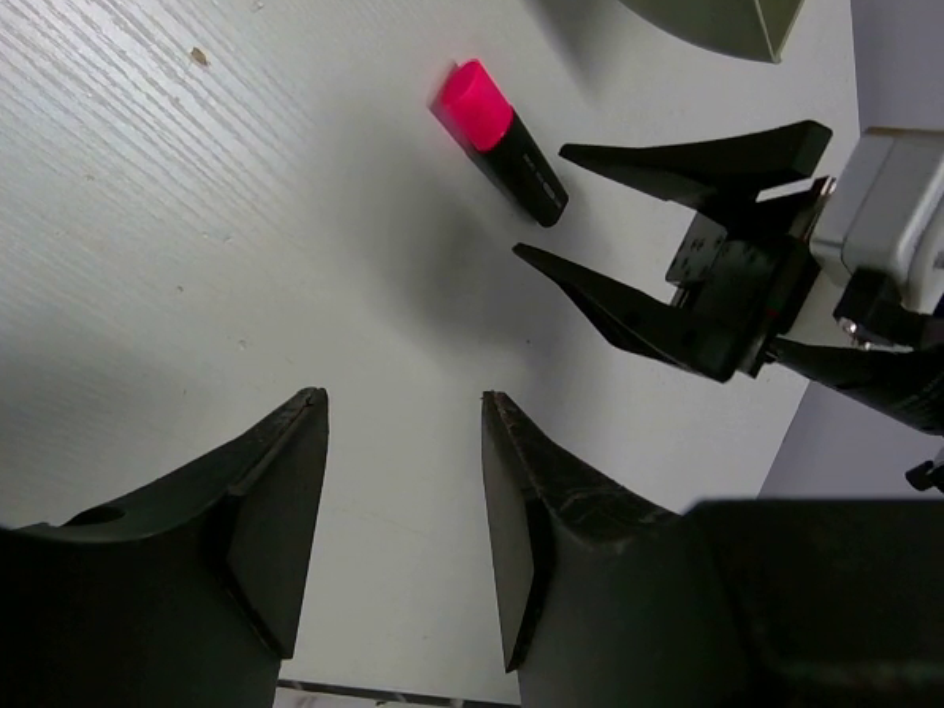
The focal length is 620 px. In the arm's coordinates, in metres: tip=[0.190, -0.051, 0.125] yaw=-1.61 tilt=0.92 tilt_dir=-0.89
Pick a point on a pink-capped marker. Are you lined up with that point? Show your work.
Pink-capped marker: pixel (471, 98)
Spot straight below the gripper: (192, 304)
Offset right in the picture ≈ 0.127 m
Offset up in the picture ≈ 0.073 m
Picture right, in the arm's axes = (cos(yaw), sin(yaw)) = (cos(-1.61), sin(-1.61)) = (-0.039, -0.999)
Picture up, in the arm's axes = (-sin(yaw), cos(yaw)) = (0.999, -0.039)
Move = offset right × picture right + offset up × picture up = 0.127 × (-0.039, -0.999) + 0.073 × (0.999, -0.039) = (0.068, -0.130) m
New position = tip + move = (0.190, -0.051) + (0.068, -0.130) = (0.258, -0.181) m
Length of the move = √(0.068² + (-0.130)²) = 0.147 m
Lined up (within 0.02 m)? 0.147 ≥ 0.02, so no
